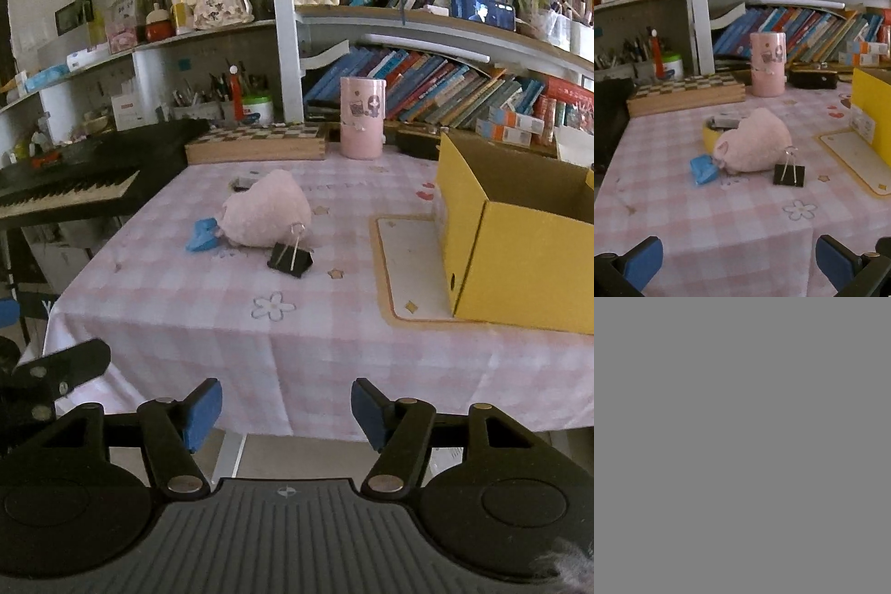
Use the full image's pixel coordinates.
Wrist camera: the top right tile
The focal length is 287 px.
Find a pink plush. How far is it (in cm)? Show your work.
Location: (755, 146)
Edges: (724, 169), (785, 123)
Apparent size = sqrt((785 - 724)^2 + (169 - 123)^2) = 76 px
Actual size: about 10.8 cm
Depth = focal length * actual size / apparent size = 287 * 10.8 / 76 = 40.8 cm
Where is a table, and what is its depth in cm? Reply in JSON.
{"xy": [701, 232], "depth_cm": 32.2}
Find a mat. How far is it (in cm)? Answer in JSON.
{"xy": [850, 156], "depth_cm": 44.6}
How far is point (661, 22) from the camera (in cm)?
92.5
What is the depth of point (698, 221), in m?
0.34
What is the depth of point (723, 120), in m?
0.46
